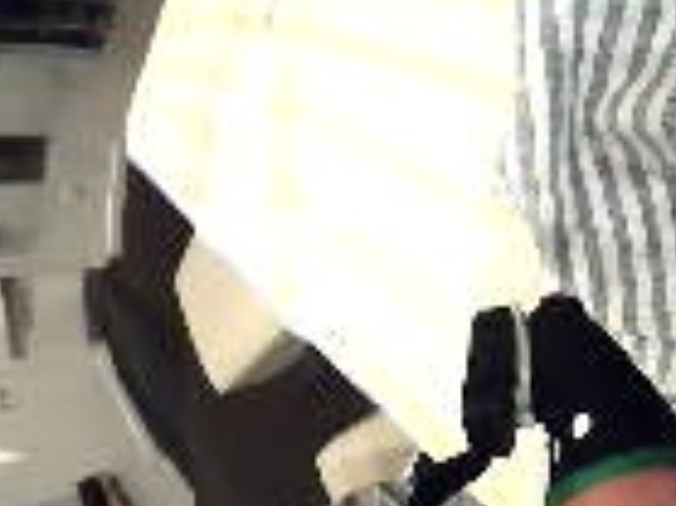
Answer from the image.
Query: Tell me whether the spot at x=342, y=503 is closer to the camera than the spot at x=444, y=323.
Result: no
Query: Need the closer of the spot at x=245, y=114 and the spot at x=357, y=372 to the camera.
Result: the spot at x=357, y=372
Query: What's the camera's distance to the spot at x=430, y=386? A rough figure will do.
Result: approx. 222mm
Query: In this picture, how far from the camera is the spot at x=381, y=172? A rough figure will do.
Result: approx. 252mm
